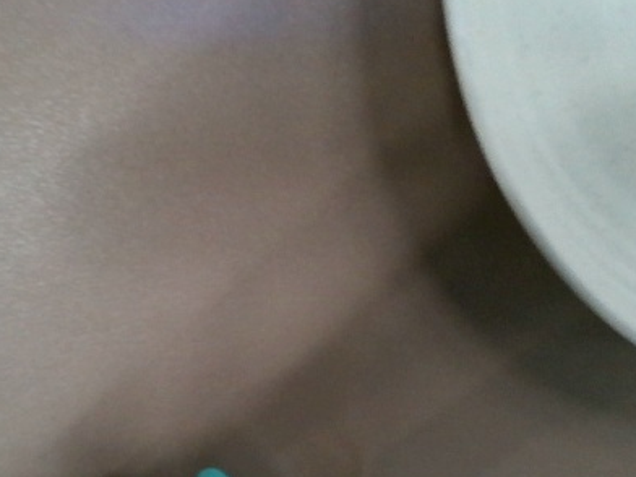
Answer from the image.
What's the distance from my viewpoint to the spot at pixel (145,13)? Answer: 135 mm
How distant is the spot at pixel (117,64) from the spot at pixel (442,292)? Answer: 89 mm
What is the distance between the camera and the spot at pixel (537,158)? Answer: 135 mm
